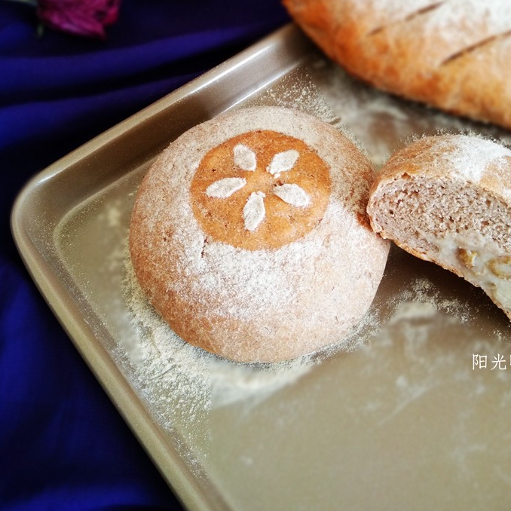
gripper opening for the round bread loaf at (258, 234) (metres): 0.103
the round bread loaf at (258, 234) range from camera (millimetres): 405
